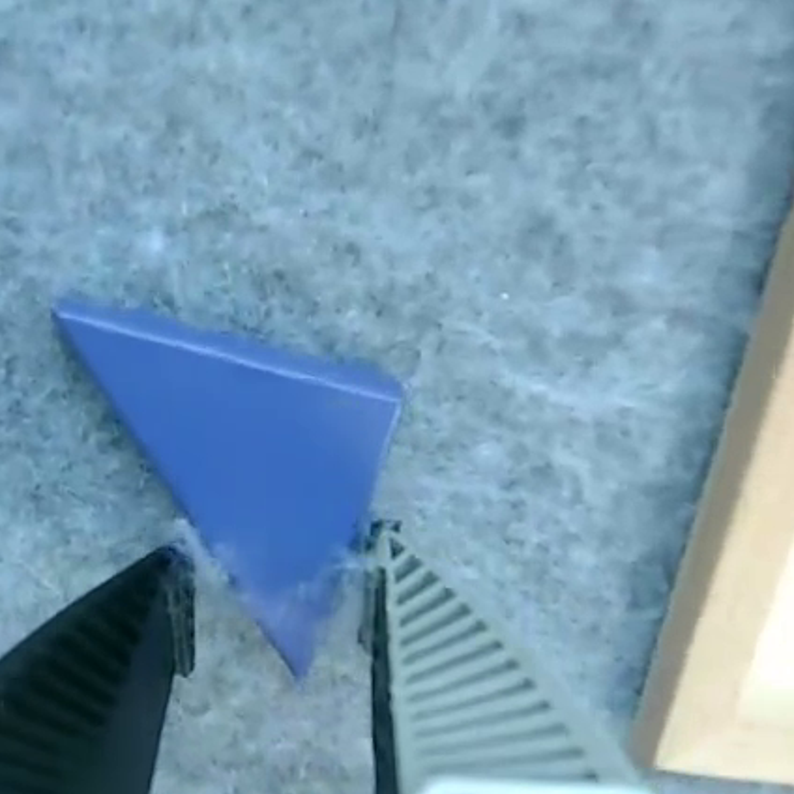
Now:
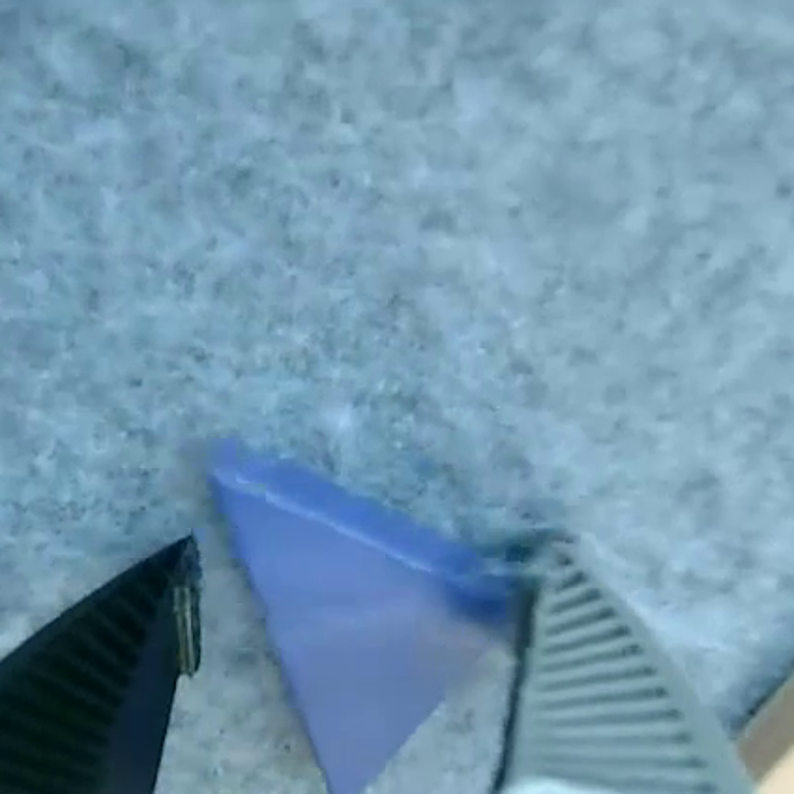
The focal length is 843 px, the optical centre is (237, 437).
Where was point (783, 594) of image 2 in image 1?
[677, 333]
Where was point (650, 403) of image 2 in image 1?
[456, 158]
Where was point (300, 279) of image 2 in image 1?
[79, 127]
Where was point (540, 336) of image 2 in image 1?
[319, 118]
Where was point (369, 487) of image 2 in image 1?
[218, 319]
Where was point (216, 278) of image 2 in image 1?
[6, 146]
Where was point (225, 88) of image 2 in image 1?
out of view
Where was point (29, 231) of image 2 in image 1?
out of view
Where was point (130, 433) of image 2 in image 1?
out of view
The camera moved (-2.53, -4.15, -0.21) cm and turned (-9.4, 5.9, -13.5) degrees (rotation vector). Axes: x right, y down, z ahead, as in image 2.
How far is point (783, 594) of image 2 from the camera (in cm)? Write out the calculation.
Match in image 1: (677, 333)
Lens distortion: small
Without the rotation = (677, 333) rotated by (9.4, -5.9, 13.5) degrees = (609, 293)
Shift in y = 293 - 594 = -301 px
Pixels from centre = 293 - 437 = -144 px
Depth = (focal length * move down - pixels from centre * move ahead) / shift = (843 * (-4.15) - (-144) * (-0.21)) / (-301) = (-3498.45 - 30.24) / (-301) = -3528.69 / (-301) = 11.7 cm
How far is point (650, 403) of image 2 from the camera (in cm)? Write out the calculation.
Match in image 1: (456, 158)
Lens distortion: small
Without the rotation = (456, 158) rotated by (9.4, -5.9, 13.5) degrees = (455, 58)
Shift in y = 58 - 403 = -345 px
Pixels from centre = 58 - 437 = -379 px
Depth = (focal length * move down - pixels from centre * move ahead) / shift = (843 * (-4.15) - (-379) * (-0.21)) / (-345) = (-3498.45 - 79.59) / (-345) = -3578.04 / (-345) = 10.4 cm
